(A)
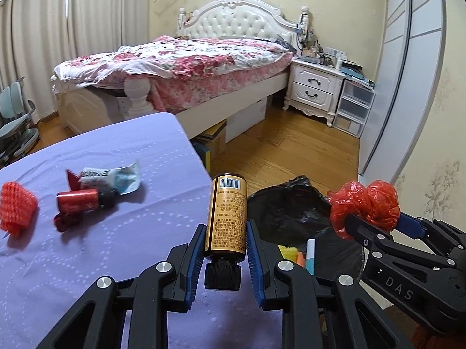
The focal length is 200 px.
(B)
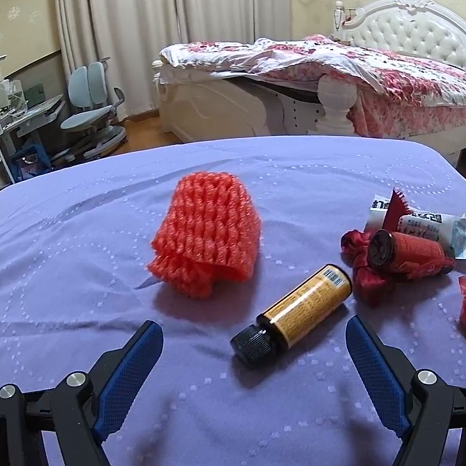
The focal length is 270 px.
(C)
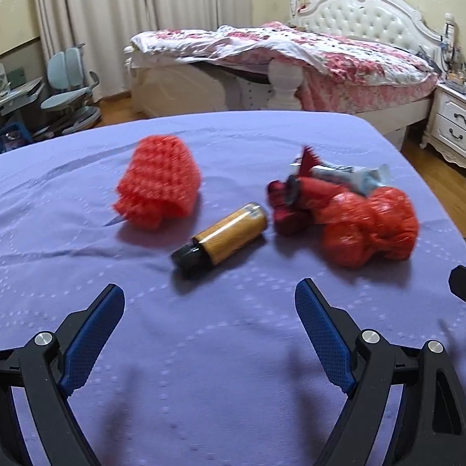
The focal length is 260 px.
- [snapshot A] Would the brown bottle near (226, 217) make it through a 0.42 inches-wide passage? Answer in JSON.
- {"estimate": false}
